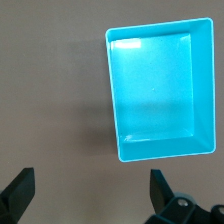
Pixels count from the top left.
Query: What's the approach distance from the fingertips to the box located at column 154, row 86? Report lengths in m. No need to be exact. Just the number.
Result: 0.40
Query: From the wrist cam's point of view, where is the box located at column 154, row 86 relative to the gripper's aim, horizontally and vertically? Report lengths in m. No need to be exact.
Result: right: 0.15 / up: 0.06
